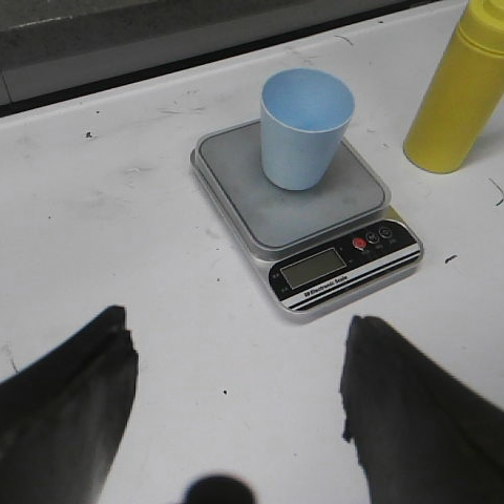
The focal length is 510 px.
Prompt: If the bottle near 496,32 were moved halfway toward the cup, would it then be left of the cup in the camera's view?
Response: no

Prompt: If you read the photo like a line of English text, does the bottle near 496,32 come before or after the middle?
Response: after

